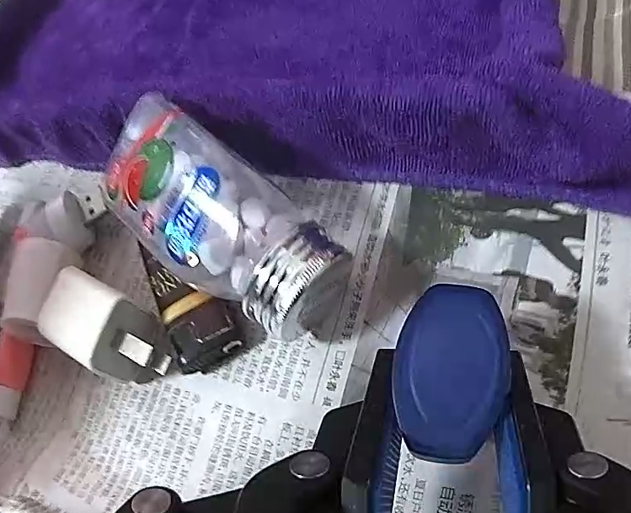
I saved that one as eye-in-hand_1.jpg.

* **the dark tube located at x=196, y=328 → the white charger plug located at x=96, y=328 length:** 3 cm.
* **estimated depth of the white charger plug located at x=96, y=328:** 14 cm.
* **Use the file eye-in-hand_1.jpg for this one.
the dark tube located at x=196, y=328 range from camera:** 15 cm.
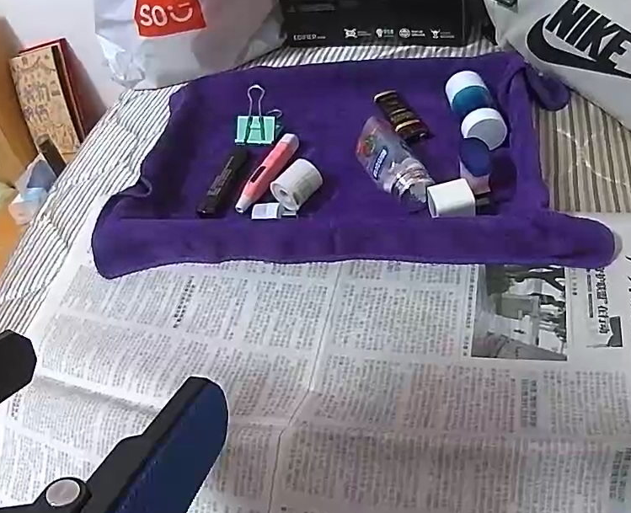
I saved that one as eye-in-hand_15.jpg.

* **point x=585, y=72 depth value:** 39 cm.
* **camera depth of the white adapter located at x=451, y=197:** 35 cm.
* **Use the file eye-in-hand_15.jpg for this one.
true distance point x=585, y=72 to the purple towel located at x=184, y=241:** 37 cm.
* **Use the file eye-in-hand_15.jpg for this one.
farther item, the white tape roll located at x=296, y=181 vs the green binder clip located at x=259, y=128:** The green binder clip.
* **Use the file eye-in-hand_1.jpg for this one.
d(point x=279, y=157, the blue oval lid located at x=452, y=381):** 10 cm.
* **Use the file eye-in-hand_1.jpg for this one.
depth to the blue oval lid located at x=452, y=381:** 9 cm.
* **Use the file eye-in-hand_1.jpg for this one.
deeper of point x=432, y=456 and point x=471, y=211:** Point x=471, y=211.
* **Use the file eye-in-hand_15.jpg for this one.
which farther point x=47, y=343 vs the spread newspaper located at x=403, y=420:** Point x=47, y=343.
